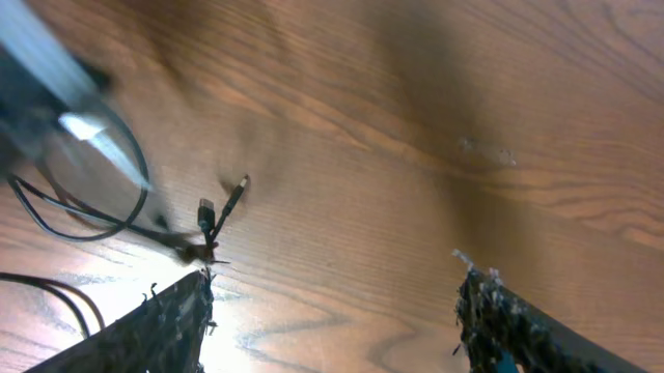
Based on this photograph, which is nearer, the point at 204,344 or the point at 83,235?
the point at 83,235

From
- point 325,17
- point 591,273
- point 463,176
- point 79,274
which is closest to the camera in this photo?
point 79,274

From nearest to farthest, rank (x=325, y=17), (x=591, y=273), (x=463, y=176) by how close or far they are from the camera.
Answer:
(x=325, y=17), (x=463, y=176), (x=591, y=273)

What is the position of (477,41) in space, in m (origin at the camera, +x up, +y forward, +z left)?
(0.170, 0.396, -0.176)

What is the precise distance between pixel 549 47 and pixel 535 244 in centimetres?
24.8

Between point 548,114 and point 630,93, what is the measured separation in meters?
0.139

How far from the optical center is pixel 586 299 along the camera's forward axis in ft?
1.413

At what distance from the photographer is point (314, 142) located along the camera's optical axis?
351mm

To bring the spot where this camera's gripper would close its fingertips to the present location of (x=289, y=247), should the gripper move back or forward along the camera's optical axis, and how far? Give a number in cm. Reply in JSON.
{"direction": "forward", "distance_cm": 25.0}

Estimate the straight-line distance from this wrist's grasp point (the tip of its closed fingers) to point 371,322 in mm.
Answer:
297

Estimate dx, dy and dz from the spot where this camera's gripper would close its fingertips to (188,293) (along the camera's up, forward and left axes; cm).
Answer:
(0.6, -0.7, 3.7)

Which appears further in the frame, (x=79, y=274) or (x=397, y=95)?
(x=397, y=95)

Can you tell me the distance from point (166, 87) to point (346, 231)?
22.7cm

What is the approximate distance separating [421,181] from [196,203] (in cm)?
23.9

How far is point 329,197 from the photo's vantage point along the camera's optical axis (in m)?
0.354

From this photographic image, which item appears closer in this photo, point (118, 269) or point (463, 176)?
point (118, 269)

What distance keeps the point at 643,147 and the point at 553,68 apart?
17.7cm

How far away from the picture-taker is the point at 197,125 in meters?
0.325

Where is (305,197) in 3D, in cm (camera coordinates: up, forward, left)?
(-1.3, 34.8, 2.4)

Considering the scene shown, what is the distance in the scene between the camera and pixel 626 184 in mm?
447

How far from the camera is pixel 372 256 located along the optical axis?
1.197 feet

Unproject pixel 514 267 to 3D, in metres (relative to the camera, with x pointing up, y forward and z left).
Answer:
(-0.101, 0.405, -0.224)

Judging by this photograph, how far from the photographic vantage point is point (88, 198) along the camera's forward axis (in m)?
0.303

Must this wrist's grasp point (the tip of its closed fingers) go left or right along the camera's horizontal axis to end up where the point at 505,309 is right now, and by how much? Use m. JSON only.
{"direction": "right", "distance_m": 0.038}

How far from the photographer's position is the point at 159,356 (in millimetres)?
79

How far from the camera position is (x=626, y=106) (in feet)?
1.469

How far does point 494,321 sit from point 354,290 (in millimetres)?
301
